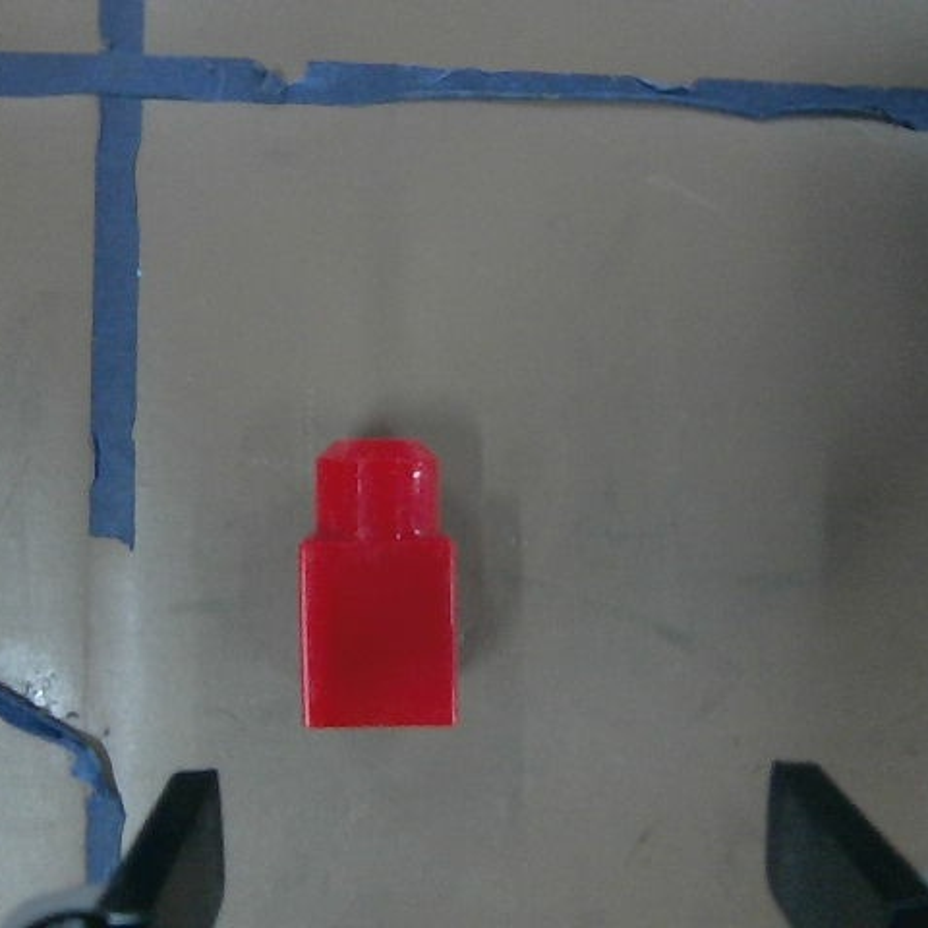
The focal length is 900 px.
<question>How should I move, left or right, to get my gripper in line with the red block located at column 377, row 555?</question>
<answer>left</answer>
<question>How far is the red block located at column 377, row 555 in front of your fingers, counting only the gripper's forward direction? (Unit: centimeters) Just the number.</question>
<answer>2</answer>
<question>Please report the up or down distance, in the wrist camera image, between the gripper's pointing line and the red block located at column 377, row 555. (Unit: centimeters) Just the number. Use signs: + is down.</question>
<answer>-4</answer>
